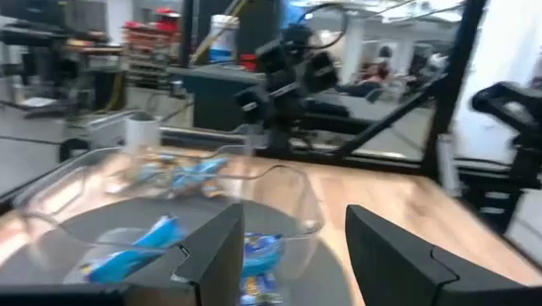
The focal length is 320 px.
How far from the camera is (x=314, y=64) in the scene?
0.502 meters

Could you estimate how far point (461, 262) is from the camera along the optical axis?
0.217ft

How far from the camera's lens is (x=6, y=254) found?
29.3cm

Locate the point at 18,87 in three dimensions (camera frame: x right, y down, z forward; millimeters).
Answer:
(-1951, -506, 2421)

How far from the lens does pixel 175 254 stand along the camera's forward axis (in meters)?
0.069

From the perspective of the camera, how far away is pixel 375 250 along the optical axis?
82mm

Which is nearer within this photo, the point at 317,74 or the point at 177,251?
the point at 177,251

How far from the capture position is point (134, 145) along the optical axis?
53.5cm

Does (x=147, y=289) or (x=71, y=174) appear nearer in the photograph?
(x=147, y=289)

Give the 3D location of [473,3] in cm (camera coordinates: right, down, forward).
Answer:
(38.1, -28.1, 60.7)

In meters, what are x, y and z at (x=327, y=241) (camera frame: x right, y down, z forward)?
(0.066, 0.103, 0.369)

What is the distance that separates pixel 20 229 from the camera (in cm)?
32.7

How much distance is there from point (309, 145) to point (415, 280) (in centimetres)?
59.6

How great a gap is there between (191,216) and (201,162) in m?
0.151

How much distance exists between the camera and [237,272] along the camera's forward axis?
0.091 meters

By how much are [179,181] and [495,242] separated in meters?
0.432

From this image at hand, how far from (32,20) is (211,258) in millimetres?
2757

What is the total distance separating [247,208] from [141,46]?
2.919 m

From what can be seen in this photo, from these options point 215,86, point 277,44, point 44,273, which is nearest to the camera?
point 44,273

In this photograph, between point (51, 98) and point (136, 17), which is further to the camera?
point (136, 17)

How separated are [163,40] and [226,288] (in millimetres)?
3142

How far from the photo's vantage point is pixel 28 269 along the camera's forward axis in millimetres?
279

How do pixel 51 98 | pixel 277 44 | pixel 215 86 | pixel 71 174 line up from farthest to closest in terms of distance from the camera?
pixel 51 98
pixel 215 86
pixel 277 44
pixel 71 174
